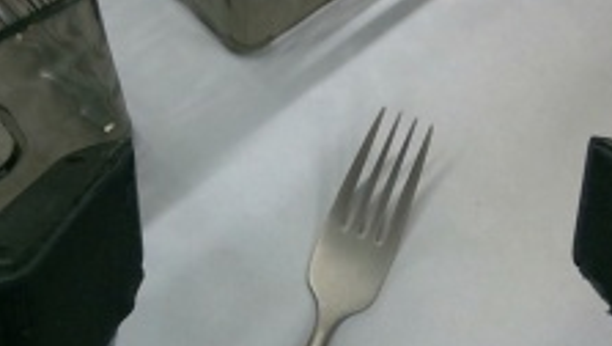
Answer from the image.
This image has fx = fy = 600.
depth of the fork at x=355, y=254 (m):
0.188
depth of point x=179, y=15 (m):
0.224
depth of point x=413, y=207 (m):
0.198
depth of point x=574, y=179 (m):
0.207
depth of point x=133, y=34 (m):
0.219
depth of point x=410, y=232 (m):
0.194
